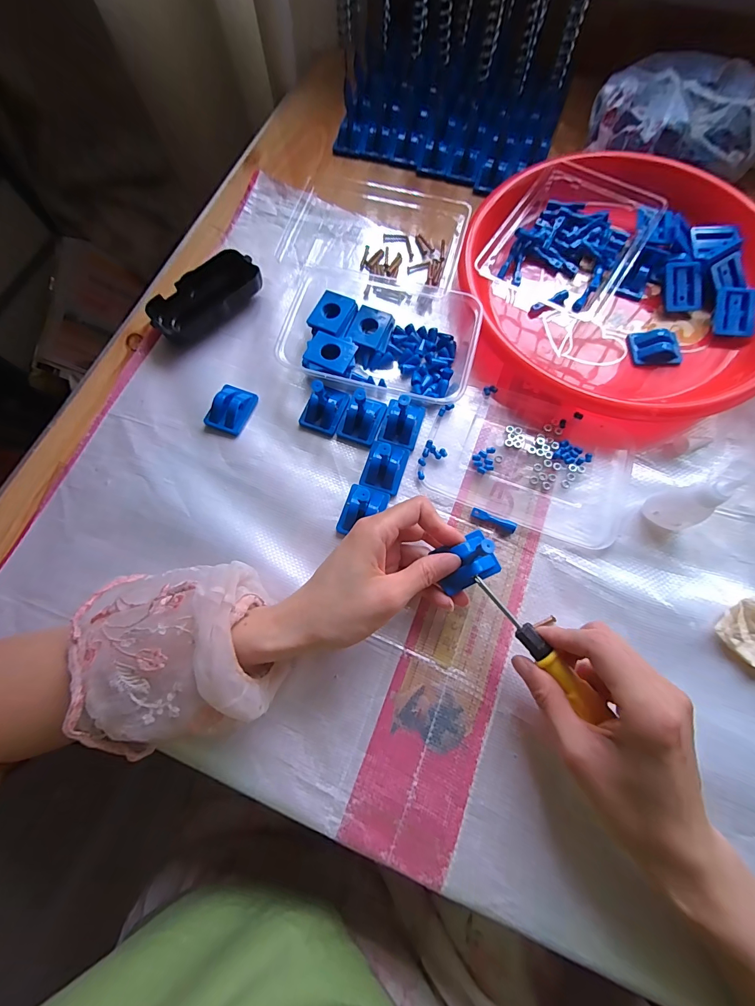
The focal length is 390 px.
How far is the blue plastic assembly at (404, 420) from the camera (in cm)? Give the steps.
Edges: (408, 398), (393, 444)
Actual size ≈ 4.2 cm
Size in pixels = √((408 − 393)² + (444 − 398)²) = 48 px
Distance from the camera = focal length × actual size / size in pixels = 390 × 4.2 / 48 = 34.1 cm
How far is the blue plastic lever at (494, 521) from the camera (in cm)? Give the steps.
Edges: (470, 513), (515, 531)
Actual size ≈ 4.0 cm
Size in pixels = √((515 − 470)² + (531 − 513)²) = 48 px
Distance from the camera = focal length × actual size / size in pixels = 390 × 4.0 / 48 = 32.5 cm
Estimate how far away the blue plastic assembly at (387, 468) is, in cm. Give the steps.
Edges: (392, 443), (377, 489)
Actual size ≈ 4.1 cm
Size in pixels = √((392 − 377)² + (489 − 443)²) = 48 px
Distance from the camera = focal length × actual size / size in pixels = 390 × 4.1 / 48 = 33.3 cm
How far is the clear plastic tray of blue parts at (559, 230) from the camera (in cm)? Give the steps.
Edges: (625, 182), (528, 316)
Actual size ≈ 16.4 cm
Size in pixels = √((625 − 528)² + (316 − 182)²) = 165 px
Distance from the camera = focal length × actual size / size in pixels = 390 × 16.4 / 165 = 38.8 cm
